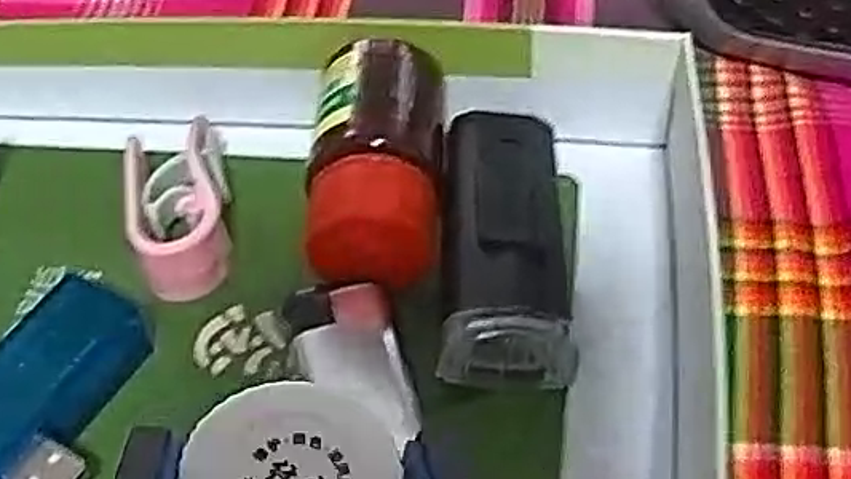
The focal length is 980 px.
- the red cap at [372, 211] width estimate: 3 centimetres.
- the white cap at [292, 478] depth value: 11 centimetres.
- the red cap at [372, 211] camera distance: 20 centimetres.
